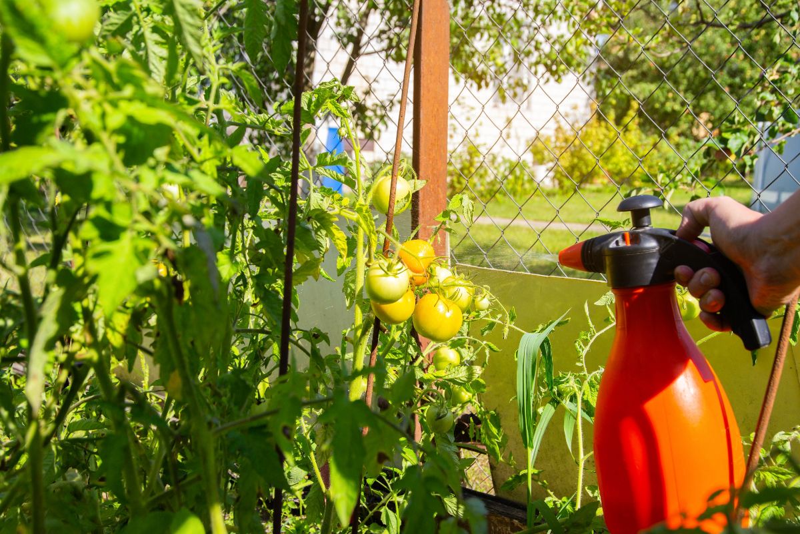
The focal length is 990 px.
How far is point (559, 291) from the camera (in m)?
1.523
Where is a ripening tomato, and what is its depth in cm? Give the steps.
Location: (437, 318)
Endpoints: (416, 306), (457, 330)
Span in the image = sqrt((457 - 416)^2 + (330 - 306)^2) = 48 px
Physical span: about 5.5 cm
Distance = focal length * physical span / span in the image = 990 * 5.5 / 48 = 113.4 cm
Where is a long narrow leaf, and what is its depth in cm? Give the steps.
Location: (531, 377)
Endpoints: (525, 446), (549, 322)
Span in the image = sqrt((549 - 525)^2 + (446 - 322)^2) = 126 px
Physical span: about 13.9 cm
Distance = focal length * physical span / span in the image = 990 * 13.9 / 126 = 109.2 cm
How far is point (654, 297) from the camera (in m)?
1.009
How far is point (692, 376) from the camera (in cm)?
99.3
